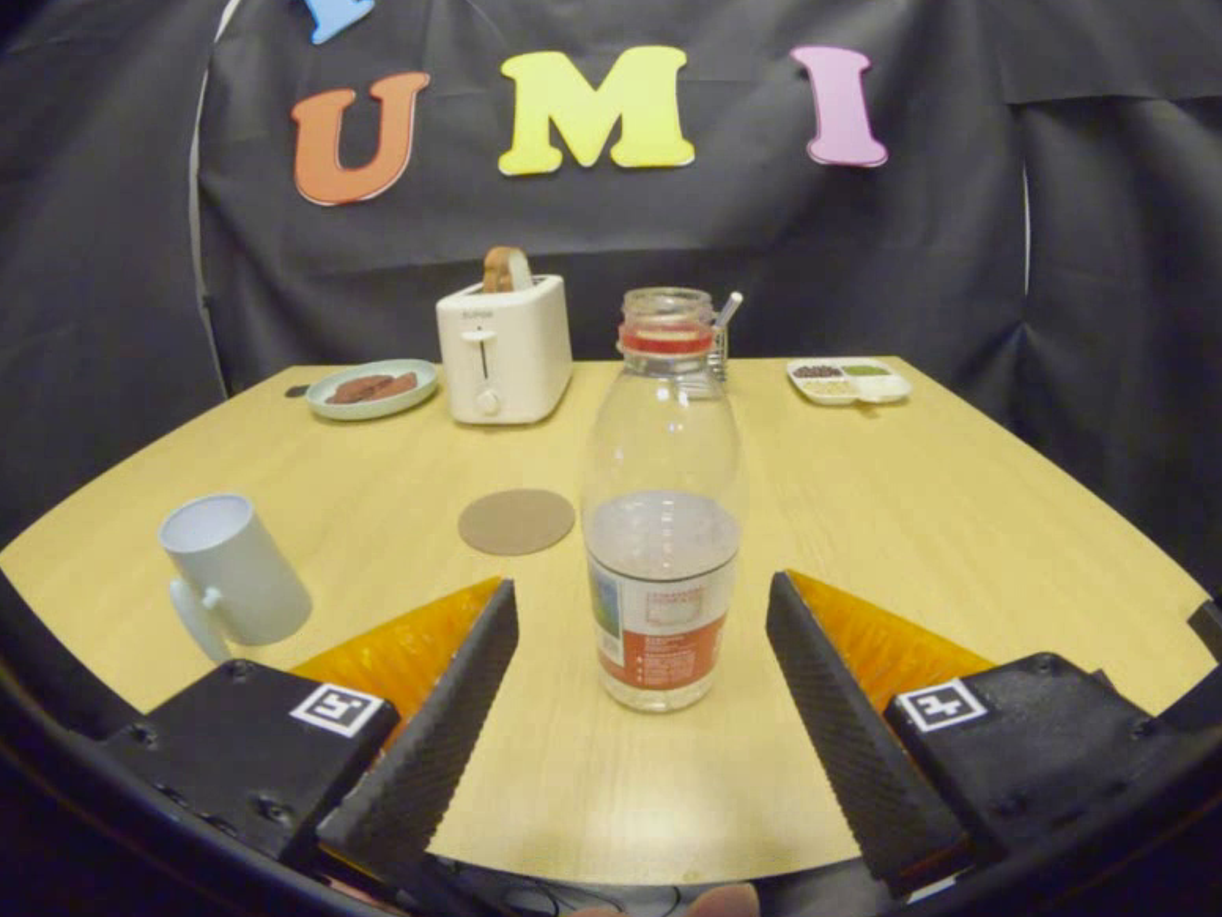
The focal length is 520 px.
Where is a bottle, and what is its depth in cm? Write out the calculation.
Pixel: (662, 470)
Endpoints: (581, 500), (742, 500)
Size in the image = 742 − 581 = 161 px
Physical size ≈ 6.0 cm
Distance from the camera = focal length × physical size ÷ size in the image = 520 × 6.0 ÷ 161 = 19.4 cm
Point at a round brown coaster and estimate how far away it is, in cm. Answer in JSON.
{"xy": [515, 522], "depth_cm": 41.7}
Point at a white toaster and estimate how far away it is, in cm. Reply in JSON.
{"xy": [507, 360], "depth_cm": 57.4}
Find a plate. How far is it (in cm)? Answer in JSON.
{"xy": [361, 412], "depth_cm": 63.7}
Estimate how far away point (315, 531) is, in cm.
40.0
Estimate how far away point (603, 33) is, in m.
0.765
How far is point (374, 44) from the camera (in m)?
0.777
